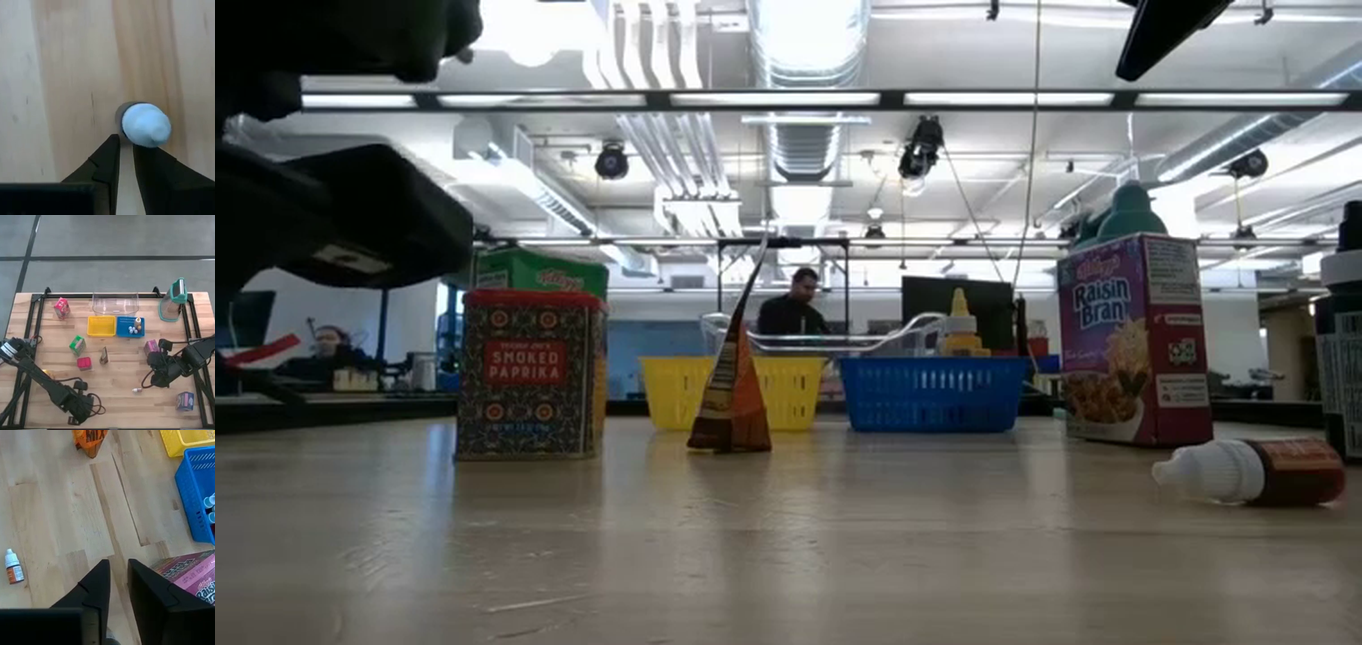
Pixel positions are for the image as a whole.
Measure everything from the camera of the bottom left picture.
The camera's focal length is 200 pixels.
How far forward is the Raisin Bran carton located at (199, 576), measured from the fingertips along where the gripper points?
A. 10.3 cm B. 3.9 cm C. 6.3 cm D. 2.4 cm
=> C.
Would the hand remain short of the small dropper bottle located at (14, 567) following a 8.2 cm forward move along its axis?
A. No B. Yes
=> B.
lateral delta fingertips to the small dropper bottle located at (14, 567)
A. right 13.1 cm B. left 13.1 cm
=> B.
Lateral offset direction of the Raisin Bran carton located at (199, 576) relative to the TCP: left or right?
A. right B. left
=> A.
